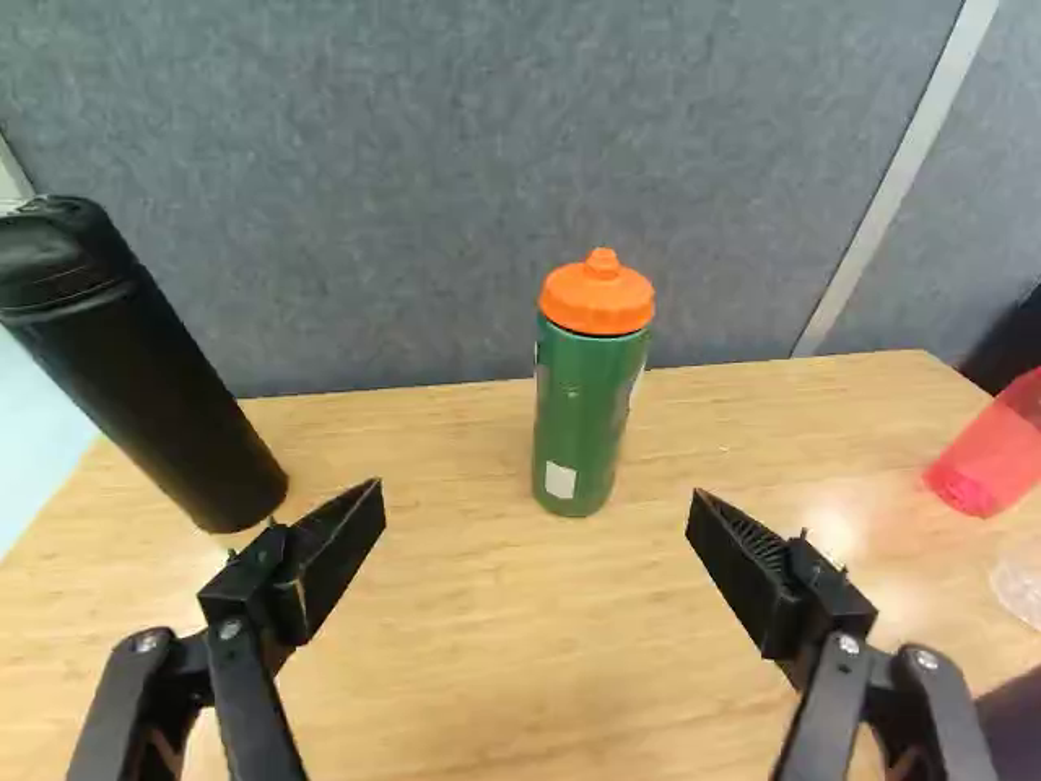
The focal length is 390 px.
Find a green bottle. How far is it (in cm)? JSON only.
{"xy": [594, 301], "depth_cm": 22.3}
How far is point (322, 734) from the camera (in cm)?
22.7
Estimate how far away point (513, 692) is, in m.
0.25
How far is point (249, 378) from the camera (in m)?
0.46
